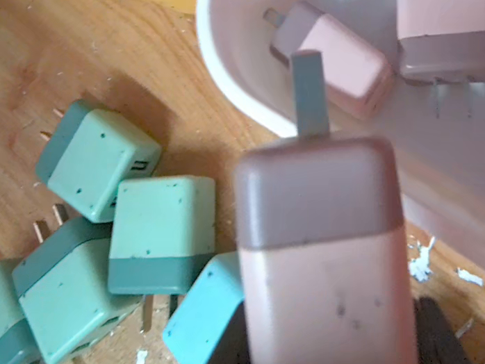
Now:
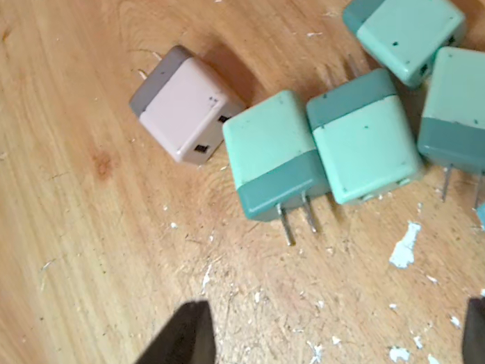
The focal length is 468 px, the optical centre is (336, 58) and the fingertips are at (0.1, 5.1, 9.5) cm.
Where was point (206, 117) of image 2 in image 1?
out of view
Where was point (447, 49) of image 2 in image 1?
[123, 183]
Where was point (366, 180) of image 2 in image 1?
[68, 336]
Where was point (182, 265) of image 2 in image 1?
out of view
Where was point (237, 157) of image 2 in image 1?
out of view
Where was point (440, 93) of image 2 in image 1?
[118, 231]
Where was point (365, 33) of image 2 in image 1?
[54, 186]
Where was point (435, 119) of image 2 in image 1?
[116, 258]
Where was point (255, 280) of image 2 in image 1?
out of view
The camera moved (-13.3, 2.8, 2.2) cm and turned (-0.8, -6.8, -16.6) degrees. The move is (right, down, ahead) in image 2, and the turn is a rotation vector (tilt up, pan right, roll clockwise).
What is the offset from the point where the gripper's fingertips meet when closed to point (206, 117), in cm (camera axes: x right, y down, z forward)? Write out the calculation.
Same point in image 1: out of view, so can't triangulate
Depth ≈ 22.9 cm
Right of the camera ≈ -6.4 cm
Down from the camera ≈ 2.7 cm
Offset = (right, down, depth) - fingertips = (-6.4, 2.7, 22.9) - (0.1, 5.1, 9.5) = (-6.5, -2.4, 13.4) cm
Between the fingers? no
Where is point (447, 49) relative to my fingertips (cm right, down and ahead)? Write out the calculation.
Same point in image 1: (123, 183)
Lens distortion: small
Corrected for the turn = (123, 183) rotated by (0.8, 6.8, 16.6) degrees = (163, 115)
Shift in x = 163 - 447 = -284 px
Pixels from centre = 163 - 336 = -173 px
Depth = (focal length · move right - pixels from centre · move ahead) / shift = (468 · (-13.3) - (-173) · 2.2) / (-284) = (-6224.4 - (-380.6)) / (-284) = -5843.8 / (-284) = 20.6 cm
Right of the camera = (x - centre x) · depth / focal length = (447 - 336) · 20.6 / 468 = 4.9 cm
Down from the camera = (y - centre y) · depth / focal length = (49 - 58) · 20.6 / 468 = -0.4 cm
Offset = (right, down, depth) - fingertips = (4.9, -0.4, 20.6) - (0.1, 5.1, 9.5) = (4.8, -5.5, 11.1) cm
Between the fingers? no
